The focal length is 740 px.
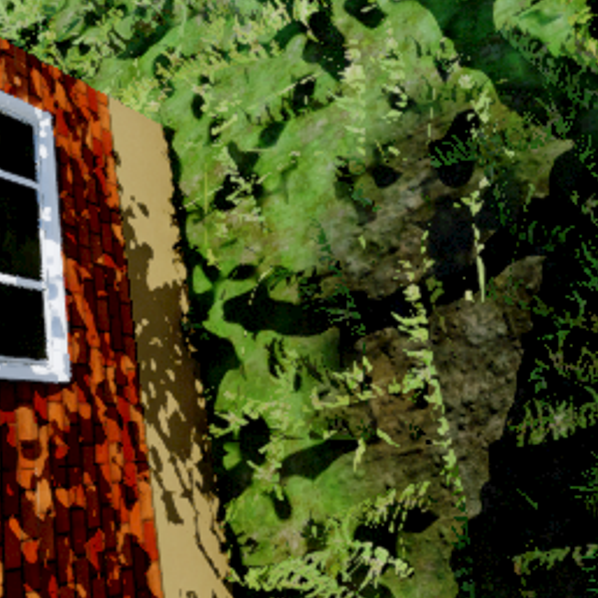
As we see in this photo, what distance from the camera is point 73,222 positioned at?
18.0ft

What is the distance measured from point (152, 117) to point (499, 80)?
3.37 meters

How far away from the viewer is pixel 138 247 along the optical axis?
6.08 m

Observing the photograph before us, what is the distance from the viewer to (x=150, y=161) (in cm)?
658

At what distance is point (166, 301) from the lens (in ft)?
20.4

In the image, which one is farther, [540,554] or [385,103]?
[385,103]

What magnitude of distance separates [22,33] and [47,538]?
18.6 feet

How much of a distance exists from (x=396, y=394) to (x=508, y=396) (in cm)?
80

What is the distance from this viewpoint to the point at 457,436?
17.4ft

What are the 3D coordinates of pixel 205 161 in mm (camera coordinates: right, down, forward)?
(-837, -1282, 6666)

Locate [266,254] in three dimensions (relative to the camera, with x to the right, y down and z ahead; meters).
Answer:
(-0.26, -0.41, 6.22)

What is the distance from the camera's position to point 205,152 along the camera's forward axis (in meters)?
6.68

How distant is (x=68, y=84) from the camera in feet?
19.2

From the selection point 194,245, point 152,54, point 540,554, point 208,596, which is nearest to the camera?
point 540,554

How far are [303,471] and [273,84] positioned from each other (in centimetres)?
321

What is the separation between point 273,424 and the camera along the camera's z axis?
19.6 feet

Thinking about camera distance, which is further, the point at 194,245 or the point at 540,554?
the point at 194,245

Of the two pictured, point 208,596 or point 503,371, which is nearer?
point 503,371

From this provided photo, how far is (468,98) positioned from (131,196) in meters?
2.86

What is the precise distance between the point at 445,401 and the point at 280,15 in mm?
3692

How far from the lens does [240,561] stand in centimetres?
595

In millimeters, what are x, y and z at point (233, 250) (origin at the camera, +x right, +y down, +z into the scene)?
(-544, -464, 6379)

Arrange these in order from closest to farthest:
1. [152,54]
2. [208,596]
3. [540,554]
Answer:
[540,554]
[208,596]
[152,54]
